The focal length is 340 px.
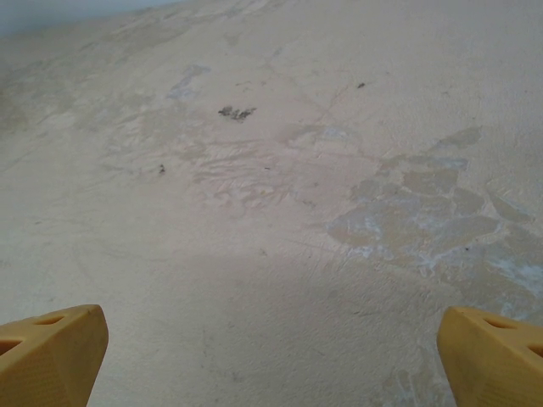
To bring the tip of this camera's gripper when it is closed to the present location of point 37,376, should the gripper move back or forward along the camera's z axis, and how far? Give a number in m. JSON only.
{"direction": "back", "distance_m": 0.025}

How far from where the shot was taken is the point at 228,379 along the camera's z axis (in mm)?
145

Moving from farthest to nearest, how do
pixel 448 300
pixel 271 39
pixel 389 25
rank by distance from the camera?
pixel 271 39 > pixel 389 25 > pixel 448 300

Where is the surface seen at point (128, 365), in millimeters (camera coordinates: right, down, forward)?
(-67, 79, 158)

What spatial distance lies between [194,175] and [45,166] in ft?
0.474

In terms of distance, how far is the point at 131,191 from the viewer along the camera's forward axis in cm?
23.6

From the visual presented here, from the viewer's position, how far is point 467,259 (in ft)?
0.513

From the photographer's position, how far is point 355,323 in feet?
0.488

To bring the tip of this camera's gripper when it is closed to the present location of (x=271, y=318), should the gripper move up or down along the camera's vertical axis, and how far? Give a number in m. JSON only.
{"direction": "down", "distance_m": 0.022}

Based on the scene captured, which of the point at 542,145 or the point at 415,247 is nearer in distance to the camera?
the point at 415,247

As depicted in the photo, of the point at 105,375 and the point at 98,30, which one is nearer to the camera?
the point at 105,375

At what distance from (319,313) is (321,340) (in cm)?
1.2

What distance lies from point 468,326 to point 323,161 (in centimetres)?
14.7

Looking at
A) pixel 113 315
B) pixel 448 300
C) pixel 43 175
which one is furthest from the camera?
pixel 43 175

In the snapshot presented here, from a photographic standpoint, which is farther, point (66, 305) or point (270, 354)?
point (66, 305)

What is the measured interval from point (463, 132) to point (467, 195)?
0.050m

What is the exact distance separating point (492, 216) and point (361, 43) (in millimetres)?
198

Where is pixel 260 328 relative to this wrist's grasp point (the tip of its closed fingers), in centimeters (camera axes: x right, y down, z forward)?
(-0.5, 2.6, 6.3)

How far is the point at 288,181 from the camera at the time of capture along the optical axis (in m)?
0.210

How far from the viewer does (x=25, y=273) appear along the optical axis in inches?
8.22

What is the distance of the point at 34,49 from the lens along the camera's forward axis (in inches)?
18.35

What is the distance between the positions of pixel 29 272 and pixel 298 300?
17.1 centimetres

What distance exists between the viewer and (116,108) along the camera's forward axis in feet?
1.030

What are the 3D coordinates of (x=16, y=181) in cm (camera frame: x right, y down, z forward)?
(-20.9, -1.7, 27.4)

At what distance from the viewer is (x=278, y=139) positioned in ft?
0.778

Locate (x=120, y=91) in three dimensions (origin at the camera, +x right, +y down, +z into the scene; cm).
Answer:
(-14.9, -11.0, 33.3)

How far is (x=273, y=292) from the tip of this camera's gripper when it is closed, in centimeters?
7.3
